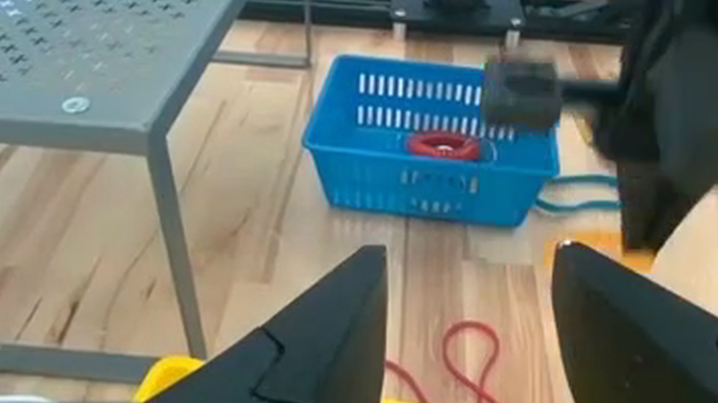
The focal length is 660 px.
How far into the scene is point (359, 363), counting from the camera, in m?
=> Somewhere near 0.078 m.
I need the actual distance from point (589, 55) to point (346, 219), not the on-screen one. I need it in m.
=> Straight line: 0.316 m.
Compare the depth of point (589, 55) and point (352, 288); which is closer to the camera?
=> Point (352, 288), by the look of it.
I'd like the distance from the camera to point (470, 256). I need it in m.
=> Around 0.402 m.
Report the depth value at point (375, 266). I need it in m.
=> That's 0.096 m.
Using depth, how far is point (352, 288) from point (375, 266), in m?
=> Looks like 0.010 m.
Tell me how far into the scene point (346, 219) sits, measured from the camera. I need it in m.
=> I'd estimate 0.425 m.
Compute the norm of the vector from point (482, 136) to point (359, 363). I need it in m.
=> Around 0.419 m, point to point.
